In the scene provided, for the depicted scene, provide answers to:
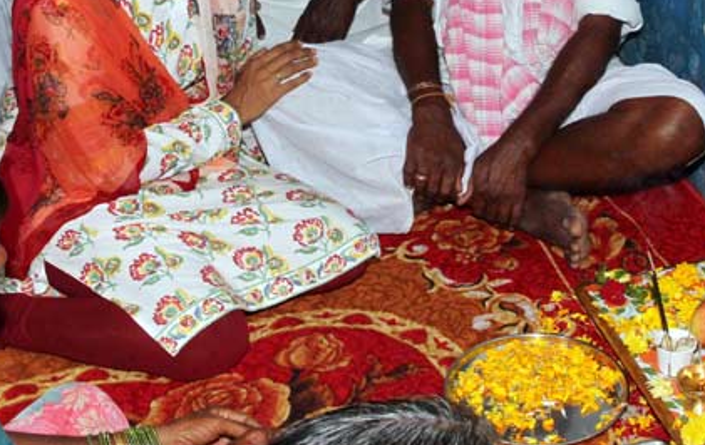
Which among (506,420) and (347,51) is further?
(347,51)

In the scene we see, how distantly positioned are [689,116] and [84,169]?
1846 millimetres

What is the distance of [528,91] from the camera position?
176 inches

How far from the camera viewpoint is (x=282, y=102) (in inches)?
185

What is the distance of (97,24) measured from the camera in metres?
3.79

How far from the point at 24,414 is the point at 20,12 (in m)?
1.33

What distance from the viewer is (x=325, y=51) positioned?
4.73 metres

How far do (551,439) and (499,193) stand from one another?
1109 millimetres

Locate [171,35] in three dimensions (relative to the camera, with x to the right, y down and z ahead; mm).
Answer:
(-552, -569, 4054)

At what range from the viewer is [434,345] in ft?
12.8

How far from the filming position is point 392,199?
4.49m

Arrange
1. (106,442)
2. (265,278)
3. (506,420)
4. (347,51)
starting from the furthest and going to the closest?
(347,51)
(265,278)
(506,420)
(106,442)

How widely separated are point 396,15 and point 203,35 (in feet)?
2.54

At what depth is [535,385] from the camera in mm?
3485

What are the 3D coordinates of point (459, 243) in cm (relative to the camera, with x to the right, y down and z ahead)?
(35, 7, 443)

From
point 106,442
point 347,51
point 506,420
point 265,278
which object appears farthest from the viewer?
point 347,51

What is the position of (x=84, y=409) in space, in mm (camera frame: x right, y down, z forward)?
(-586, 407, 2947)

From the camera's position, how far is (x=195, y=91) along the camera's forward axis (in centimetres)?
423

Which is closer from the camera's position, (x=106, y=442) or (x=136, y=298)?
(x=106, y=442)

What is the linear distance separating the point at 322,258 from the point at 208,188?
41 centimetres

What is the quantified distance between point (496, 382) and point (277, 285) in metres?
0.81

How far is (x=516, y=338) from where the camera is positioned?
3706mm
